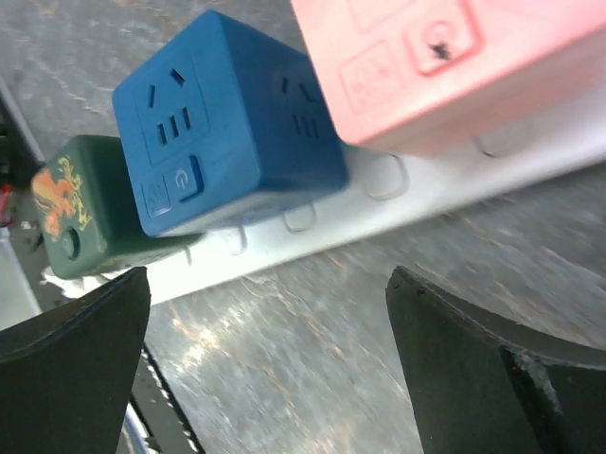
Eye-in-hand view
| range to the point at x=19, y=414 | 68 millimetres |
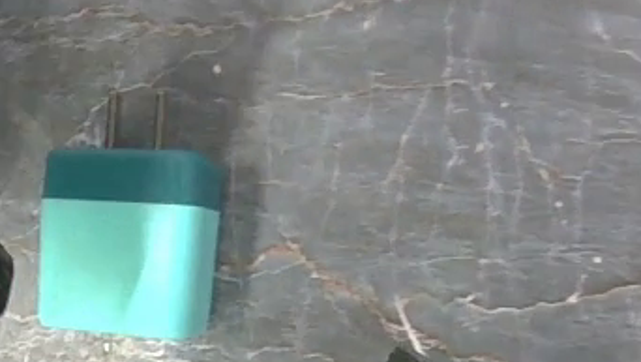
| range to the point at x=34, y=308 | 215 millimetres |
